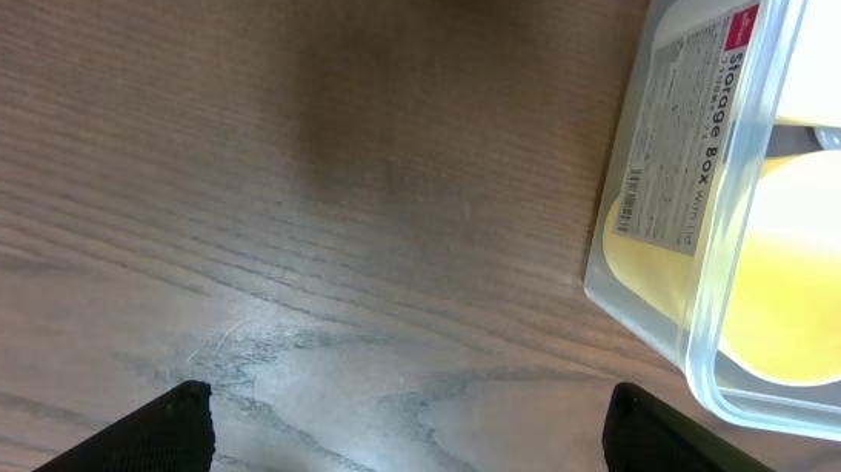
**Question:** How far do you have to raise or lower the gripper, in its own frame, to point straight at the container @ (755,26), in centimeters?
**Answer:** 6.4 cm up

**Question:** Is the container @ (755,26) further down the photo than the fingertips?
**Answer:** no

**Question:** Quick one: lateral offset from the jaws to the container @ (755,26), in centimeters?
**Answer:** 10.0 cm right

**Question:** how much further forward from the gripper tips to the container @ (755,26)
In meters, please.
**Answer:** 0.086 m

